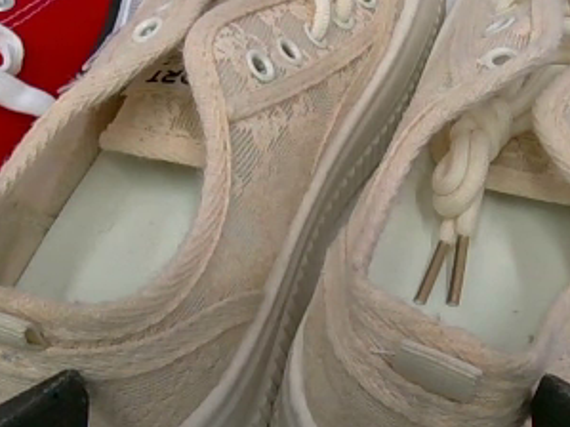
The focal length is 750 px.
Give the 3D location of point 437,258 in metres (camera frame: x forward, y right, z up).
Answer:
(0.187, 0.039, -0.012)

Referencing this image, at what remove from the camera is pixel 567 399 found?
0.128 metres

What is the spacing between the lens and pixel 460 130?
0.596 ft

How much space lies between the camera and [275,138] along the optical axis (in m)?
0.181

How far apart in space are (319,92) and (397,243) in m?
0.043

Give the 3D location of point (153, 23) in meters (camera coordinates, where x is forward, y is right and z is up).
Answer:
(0.192, -0.032, 0.046)

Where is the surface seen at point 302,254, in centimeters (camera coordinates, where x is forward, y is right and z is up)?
(18.3, 0.4, -1.0)

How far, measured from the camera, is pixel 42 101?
23.4 cm

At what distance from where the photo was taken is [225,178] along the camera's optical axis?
0.549 feet

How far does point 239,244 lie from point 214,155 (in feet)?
0.067

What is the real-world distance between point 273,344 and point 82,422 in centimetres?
5.0

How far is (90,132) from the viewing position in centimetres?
19.0

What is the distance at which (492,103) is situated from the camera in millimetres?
179

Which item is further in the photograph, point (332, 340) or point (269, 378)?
point (269, 378)

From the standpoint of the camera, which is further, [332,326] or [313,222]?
[313,222]

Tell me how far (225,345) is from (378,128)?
80 mm

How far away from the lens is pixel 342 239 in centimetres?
15.2

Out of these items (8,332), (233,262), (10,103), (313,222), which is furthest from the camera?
(10,103)

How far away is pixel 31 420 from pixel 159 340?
35 mm

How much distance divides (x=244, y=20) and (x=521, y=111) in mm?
71

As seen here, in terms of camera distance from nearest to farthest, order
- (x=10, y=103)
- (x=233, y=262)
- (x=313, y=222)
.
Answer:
(x=233, y=262), (x=313, y=222), (x=10, y=103)

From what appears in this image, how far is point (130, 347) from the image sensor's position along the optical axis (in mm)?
148

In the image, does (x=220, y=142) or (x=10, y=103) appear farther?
(x=10, y=103)
